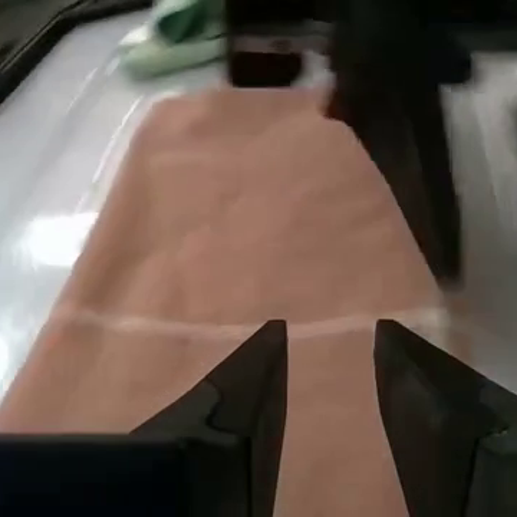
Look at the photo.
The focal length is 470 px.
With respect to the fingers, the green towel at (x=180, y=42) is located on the left.
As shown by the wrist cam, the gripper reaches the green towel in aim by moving up.
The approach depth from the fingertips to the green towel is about 33.5 centimetres.
